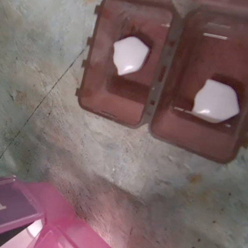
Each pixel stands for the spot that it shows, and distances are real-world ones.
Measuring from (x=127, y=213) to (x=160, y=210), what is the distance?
15 millimetres

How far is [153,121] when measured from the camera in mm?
99

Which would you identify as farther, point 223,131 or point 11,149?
point 11,149

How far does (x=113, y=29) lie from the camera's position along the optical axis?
0.110 meters

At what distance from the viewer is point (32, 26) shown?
0.131 meters

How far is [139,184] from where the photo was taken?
0.121m

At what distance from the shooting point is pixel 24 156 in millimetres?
140

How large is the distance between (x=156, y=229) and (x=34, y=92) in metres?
0.085

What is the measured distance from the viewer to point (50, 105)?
0.132m

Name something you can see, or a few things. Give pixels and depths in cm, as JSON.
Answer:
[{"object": "white pill", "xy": [130, 54], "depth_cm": 11.1}]

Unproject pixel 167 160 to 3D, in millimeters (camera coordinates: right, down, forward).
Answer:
(16, 15, 117)

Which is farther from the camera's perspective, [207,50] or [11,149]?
[11,149]

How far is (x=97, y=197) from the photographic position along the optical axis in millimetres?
128

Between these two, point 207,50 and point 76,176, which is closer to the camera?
point 207,50

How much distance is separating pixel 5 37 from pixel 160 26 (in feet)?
0.267

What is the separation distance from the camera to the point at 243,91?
106 millimetres

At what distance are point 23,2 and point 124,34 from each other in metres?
0.058

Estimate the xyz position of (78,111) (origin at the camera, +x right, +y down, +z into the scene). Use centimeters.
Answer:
(-2.3, -0.5, 12.7)
